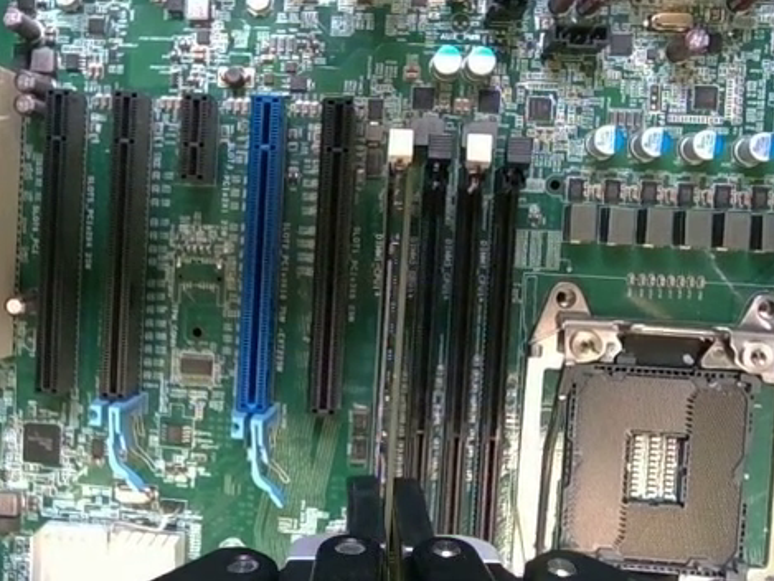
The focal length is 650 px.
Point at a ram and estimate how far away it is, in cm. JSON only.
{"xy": [391, 327], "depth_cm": 19.0}
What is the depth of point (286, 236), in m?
0.19
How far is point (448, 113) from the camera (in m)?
0.19
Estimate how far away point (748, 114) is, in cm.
18.3
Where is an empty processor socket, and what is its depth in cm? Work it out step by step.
Pixel: (665, 444)
Opposite edges: (644, 566), (658, 368)
Size in pixels = sqrt((658 - 644)^2 + (566 - 368)^2) = 198 px
Real size ≈ 5.7 cm
Distance from the camera = focal length * real size / size in pixels = 650 * 5.7 / 198 = 18.7 cm
